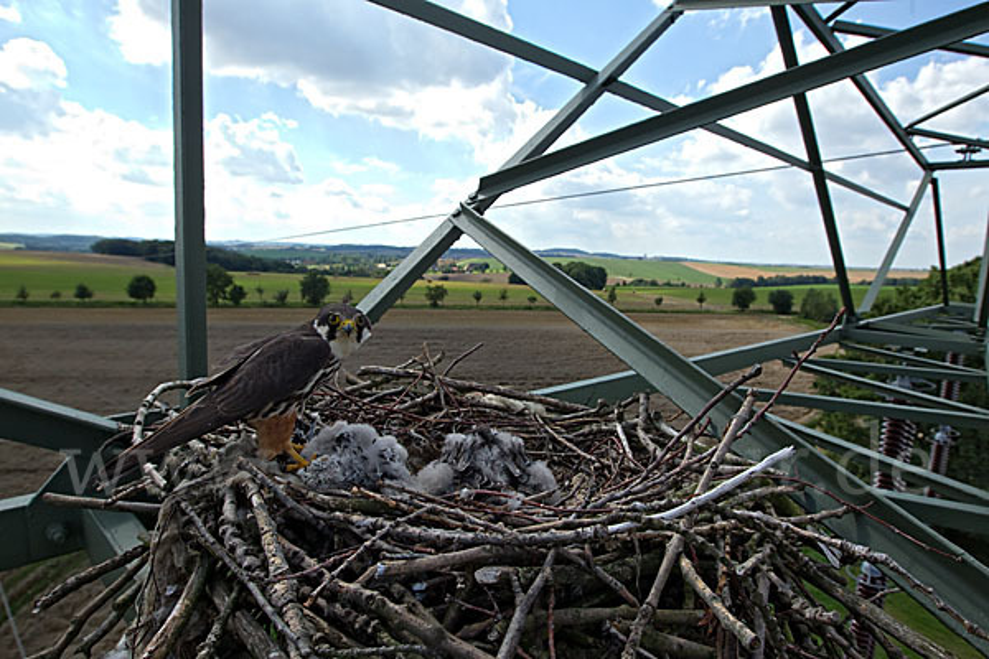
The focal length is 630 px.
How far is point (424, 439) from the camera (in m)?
1.586
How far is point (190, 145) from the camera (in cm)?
143.0
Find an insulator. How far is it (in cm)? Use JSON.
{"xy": [894, 448], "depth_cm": 455.9}
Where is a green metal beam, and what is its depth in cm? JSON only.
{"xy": [813, 158], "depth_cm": 270.2}
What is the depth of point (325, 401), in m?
1.704
